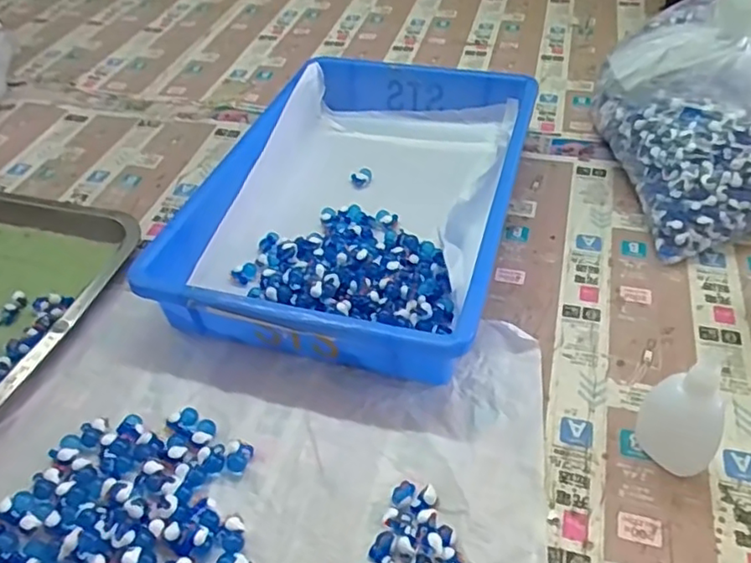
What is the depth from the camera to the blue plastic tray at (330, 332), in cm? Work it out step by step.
Opposite edges: (135, 261), (475, 332)
Real size across the view ~ 30.7 cm
Size in pixels = sqrt((475 - 135)**2 + (332 - 261)**2) = 347 px
Focal length ~ 620 px
Distance from the camera = focal length * real size / size in pixels = 620 * 30.7 / 347 = 54.9 cm
